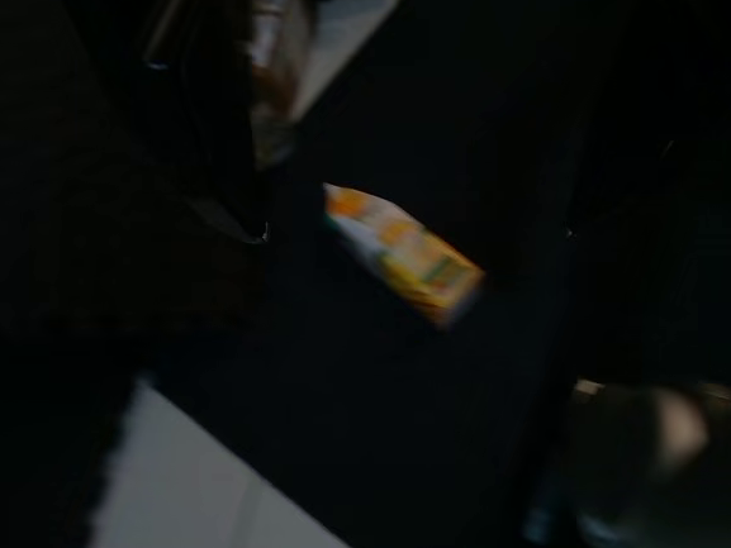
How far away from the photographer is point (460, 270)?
1.893ft

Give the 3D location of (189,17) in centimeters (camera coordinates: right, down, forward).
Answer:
(-2.3, -3.4, 6.8)

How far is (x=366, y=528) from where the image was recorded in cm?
55.2

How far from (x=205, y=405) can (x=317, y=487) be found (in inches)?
6.77

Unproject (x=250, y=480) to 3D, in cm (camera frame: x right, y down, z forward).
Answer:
(-13.5, 24.2, 58.5)

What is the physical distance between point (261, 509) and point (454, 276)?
0.347 m

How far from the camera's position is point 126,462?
0.606 meters

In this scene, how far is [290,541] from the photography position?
55.5 centimetres

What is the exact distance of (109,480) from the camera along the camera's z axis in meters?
0.599

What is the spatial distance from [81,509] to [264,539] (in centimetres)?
21.8

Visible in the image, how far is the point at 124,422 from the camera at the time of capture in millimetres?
622

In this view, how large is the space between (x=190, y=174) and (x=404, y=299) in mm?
567

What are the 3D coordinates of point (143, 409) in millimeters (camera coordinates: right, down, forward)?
(-277, 170, 629)

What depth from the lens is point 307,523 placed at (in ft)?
1.843

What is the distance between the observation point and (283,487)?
0.577 m

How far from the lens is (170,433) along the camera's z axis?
2.015ft
